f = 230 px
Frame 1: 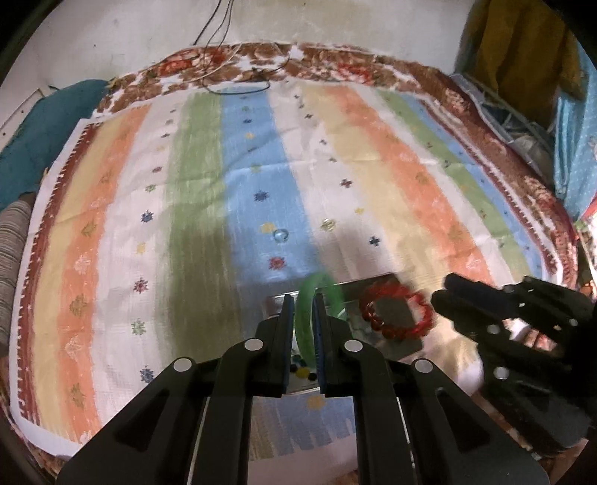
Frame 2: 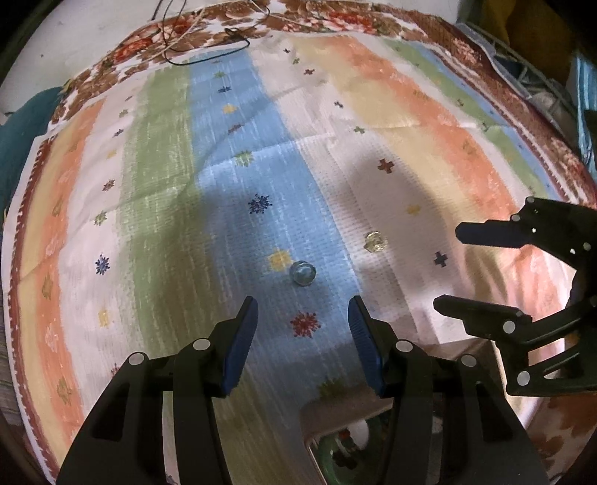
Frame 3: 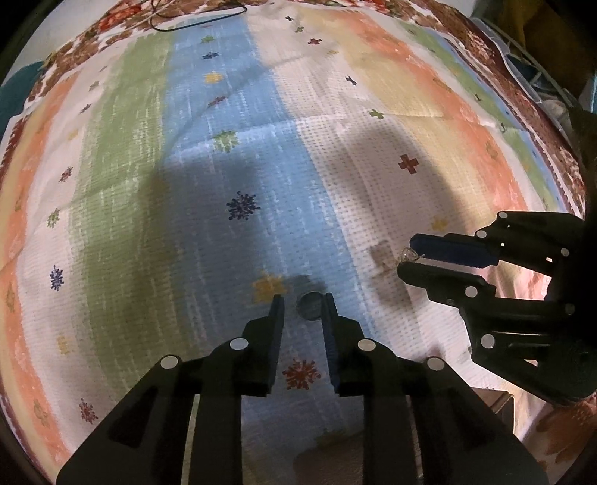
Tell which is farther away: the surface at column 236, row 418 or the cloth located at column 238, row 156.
The cloth located at column 238, row 156
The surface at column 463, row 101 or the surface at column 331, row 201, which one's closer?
The surface at column 331, row 201
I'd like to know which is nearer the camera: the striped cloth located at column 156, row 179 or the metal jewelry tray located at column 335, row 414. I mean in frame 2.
The metal jewelry tray
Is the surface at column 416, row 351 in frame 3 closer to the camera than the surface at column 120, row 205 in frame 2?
Yes
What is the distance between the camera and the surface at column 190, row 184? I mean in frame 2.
9 in
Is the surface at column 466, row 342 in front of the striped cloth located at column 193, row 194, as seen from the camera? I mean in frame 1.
Yes
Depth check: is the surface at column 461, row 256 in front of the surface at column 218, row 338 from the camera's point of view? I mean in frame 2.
No
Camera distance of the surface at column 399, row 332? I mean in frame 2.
7 in
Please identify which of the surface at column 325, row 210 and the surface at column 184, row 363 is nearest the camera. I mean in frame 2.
The surface at column 184, row 363
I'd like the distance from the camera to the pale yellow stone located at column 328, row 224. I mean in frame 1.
13 in
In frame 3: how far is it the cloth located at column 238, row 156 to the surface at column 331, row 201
3 in
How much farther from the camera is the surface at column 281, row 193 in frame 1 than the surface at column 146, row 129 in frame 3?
8 in
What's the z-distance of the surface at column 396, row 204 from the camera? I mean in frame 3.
6 in
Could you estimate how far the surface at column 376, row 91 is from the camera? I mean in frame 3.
8 in
